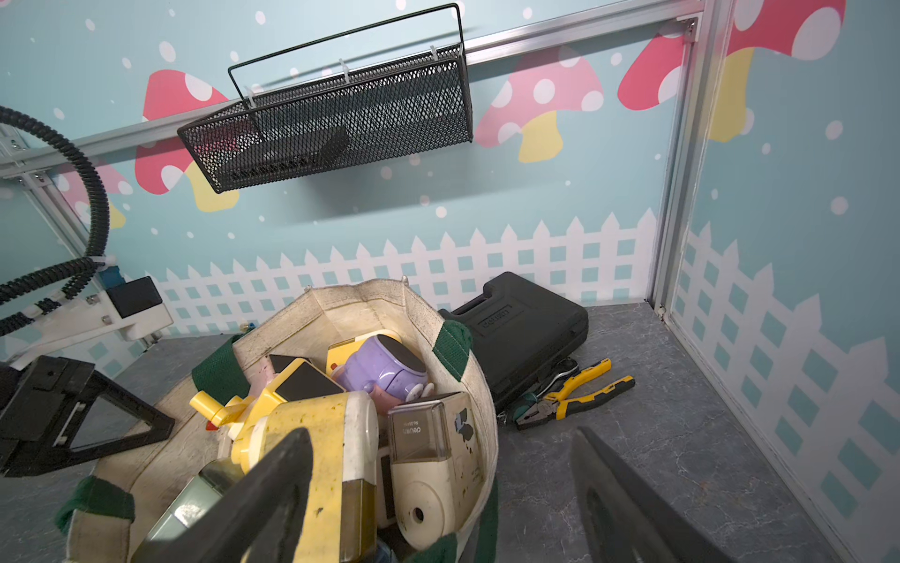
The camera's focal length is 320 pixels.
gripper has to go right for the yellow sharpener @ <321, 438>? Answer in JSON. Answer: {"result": false}
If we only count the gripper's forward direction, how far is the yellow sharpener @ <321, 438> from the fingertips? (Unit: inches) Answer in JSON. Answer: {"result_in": 2.4}
